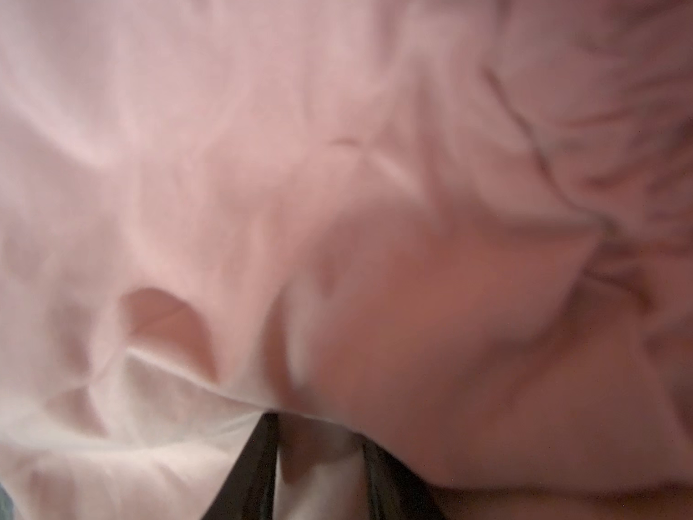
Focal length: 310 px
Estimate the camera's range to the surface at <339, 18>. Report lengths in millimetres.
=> 75 mm
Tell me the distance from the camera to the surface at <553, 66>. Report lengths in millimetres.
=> 79 mm
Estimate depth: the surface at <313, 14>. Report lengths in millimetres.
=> 75 mm
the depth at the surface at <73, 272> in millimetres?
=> 97 mm
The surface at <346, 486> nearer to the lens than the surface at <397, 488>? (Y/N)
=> N
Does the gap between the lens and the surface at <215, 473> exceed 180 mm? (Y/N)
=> N
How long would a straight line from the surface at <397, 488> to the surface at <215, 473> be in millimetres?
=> 70 mm
